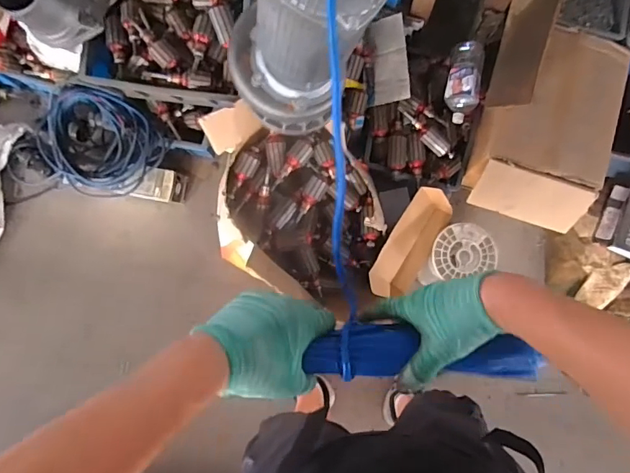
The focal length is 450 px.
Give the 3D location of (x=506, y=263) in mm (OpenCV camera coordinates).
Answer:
(633, 90, 1427)

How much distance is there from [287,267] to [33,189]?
86.7 centimetres

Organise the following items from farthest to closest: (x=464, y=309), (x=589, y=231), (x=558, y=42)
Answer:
(x=589, y=231), (x=558, y=42), (x=464, y=309)

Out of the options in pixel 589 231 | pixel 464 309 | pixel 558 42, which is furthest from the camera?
pixel 589 231

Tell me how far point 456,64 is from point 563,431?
1.17 m

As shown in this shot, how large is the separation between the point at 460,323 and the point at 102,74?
3.808ft

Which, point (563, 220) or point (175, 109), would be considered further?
point (175, 109)

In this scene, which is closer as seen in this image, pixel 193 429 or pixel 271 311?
pixel 271 311

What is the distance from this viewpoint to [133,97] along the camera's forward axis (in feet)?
4.25

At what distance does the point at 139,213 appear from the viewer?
1.51m

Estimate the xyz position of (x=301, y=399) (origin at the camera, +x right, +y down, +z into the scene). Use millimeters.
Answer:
(-30, 433, 1216)

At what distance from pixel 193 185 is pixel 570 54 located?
3.824 feet

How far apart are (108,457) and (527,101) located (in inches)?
42.99

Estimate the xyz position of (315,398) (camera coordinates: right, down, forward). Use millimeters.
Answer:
(7, 440, 1242)

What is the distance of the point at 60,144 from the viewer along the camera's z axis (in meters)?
1.34

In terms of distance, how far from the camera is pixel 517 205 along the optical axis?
1167mm

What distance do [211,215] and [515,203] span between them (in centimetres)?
90.7

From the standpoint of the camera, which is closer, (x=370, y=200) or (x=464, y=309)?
(x=464, y=309)

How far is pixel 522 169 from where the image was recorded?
1106mm

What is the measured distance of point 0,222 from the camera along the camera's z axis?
1.47 metres

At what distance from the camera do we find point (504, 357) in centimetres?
48.7

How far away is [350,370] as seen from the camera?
0.45 metres

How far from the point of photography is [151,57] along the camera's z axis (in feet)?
3.91
